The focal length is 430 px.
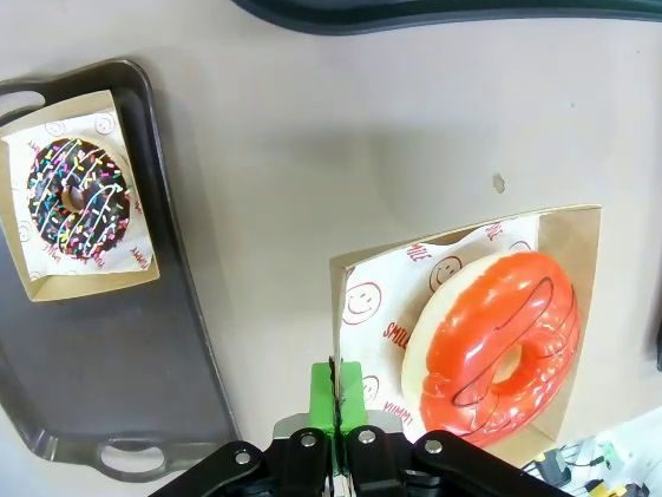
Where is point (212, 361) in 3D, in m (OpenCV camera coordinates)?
(-0.107, 0.102, 0.367)

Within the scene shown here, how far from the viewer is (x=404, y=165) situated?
0.320m

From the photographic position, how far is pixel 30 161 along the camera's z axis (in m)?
0.273

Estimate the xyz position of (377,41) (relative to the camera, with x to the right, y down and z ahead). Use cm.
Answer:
(3.3, -15.0, 28.5)

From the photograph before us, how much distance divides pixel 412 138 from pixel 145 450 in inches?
16.57

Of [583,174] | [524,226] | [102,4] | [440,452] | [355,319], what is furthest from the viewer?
[583,174]

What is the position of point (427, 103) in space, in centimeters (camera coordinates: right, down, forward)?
(7.2, -10.9, 30.3)

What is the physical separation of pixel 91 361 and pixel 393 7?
0.410 meters

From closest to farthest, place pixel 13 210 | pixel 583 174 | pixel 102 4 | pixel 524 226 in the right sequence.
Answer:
pixel 524 226 → pixel 102 4 → pixel 13 210 → pixel 583 174

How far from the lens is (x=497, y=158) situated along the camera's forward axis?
321 millimetres

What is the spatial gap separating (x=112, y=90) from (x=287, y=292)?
0.215 m

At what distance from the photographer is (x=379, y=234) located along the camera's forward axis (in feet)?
1.111

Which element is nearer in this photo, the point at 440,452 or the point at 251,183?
the point at 440,452

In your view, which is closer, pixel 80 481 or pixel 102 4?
pixel 102 4

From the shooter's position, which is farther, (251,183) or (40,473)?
(40,473)

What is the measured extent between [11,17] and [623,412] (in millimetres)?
813

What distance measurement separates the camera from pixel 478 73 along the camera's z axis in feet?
0.971

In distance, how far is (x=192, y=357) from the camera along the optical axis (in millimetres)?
367

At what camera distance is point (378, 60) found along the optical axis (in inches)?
11.41

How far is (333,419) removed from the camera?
0.372ft

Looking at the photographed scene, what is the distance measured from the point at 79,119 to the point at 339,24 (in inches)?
7.83

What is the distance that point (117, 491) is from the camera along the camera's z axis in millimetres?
446

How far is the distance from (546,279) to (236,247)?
24.1 cm
